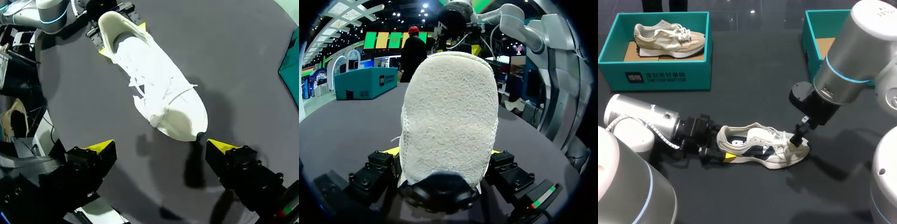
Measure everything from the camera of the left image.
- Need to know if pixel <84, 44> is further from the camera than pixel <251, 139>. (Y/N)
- Y
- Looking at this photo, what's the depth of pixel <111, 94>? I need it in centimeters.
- about 29.2 cm
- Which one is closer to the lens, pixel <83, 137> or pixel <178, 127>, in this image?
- pixel <178, 127>
